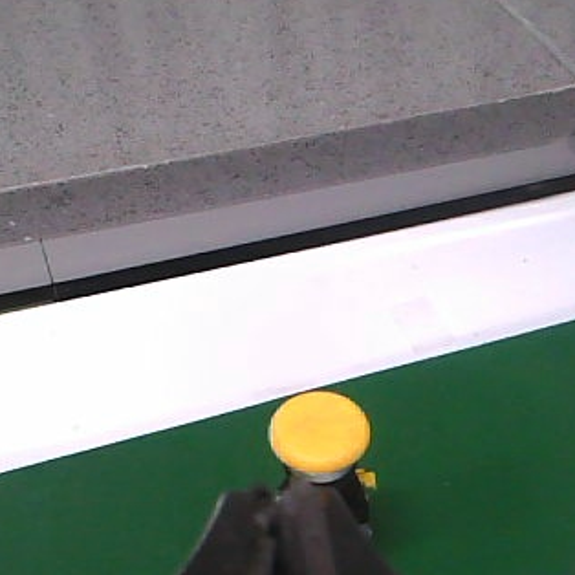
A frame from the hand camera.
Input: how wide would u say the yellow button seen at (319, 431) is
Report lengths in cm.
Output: Probably around 3.5 cm.
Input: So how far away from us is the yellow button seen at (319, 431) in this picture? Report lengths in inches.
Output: Close to 12.3 in.
